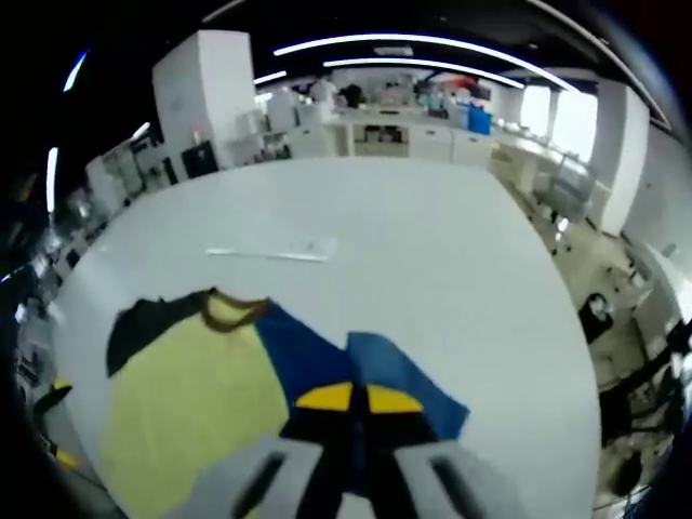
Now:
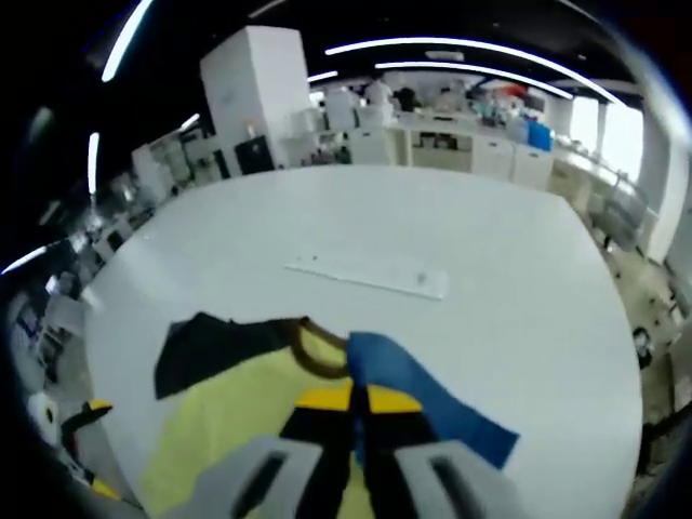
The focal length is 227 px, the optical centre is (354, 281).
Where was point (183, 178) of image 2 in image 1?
[135, 190]
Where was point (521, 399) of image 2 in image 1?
[410, 346]
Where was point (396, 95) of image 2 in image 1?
[342, 92]
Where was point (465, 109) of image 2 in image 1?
[412, 103]
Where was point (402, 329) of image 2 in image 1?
[290, 288]
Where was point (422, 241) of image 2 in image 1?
[323, 216]
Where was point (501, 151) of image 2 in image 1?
[439, 139]
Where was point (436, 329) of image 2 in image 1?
[320, 285]
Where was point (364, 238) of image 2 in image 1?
[273, 220]
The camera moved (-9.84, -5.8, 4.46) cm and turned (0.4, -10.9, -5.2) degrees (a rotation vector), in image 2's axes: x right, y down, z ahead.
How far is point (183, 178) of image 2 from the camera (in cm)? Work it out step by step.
In image 1: (135, 190)
Lens distortion: too large to triangulate
Depth by eye ≈ 420.0 cm
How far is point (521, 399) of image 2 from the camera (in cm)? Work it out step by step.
In image 1: (410, 346)
Lens distortion: too large to triangulate
Depth by eye ≈ 19.3 cm
